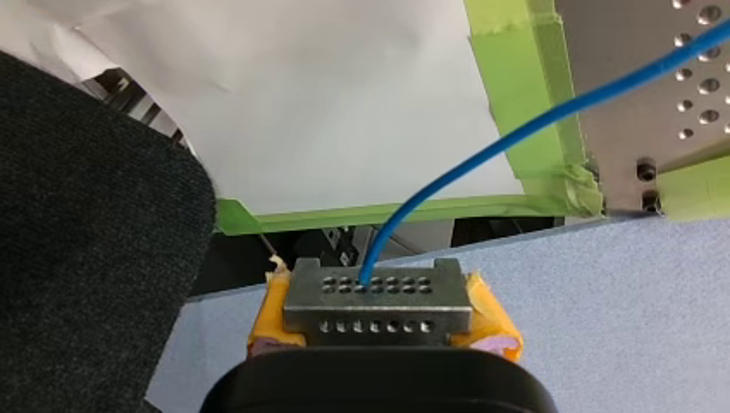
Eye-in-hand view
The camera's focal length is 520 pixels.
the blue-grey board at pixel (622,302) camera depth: 15.1 in.
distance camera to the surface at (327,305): 4.4 in.
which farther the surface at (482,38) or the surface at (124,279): The surface at (124,279).
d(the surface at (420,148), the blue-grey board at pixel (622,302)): 7.6 in.
